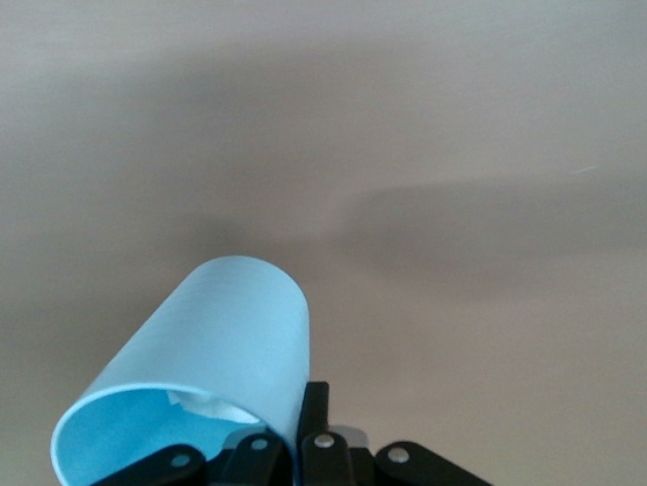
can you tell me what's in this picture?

a light blue, hollow cup-like object is tilted on its side at a black gripper, in front of a plain greyish-beige surface with soft shadows.

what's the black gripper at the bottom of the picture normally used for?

it's used for grabbing and holding things.

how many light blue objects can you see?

just one

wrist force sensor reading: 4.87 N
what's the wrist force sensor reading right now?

the wrist force sensor reads 4.87 N.

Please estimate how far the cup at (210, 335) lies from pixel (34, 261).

As the crow flies, the cup at (210, 335) to pixel (34, 261) is 9.5 in.

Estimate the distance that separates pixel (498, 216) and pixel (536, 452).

The 3D distance between pixel (498, 216) and pixel (536, 452) comes to 8.2 in.

